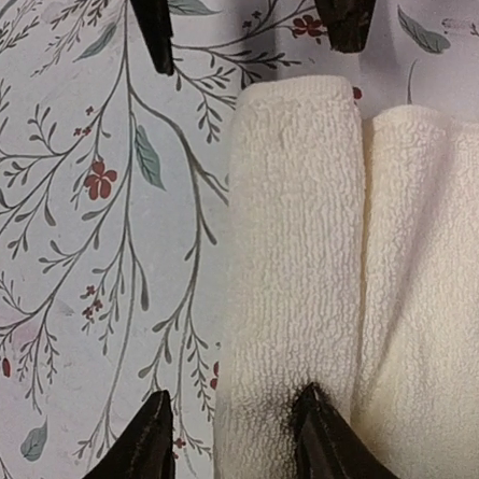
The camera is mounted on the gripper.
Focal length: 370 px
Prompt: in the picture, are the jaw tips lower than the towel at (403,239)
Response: yes

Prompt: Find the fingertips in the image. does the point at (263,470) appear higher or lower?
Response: lower

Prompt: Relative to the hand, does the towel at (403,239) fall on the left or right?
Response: right

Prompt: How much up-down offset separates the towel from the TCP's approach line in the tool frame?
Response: up 44 millimeters

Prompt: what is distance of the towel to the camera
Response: 89 millimeters

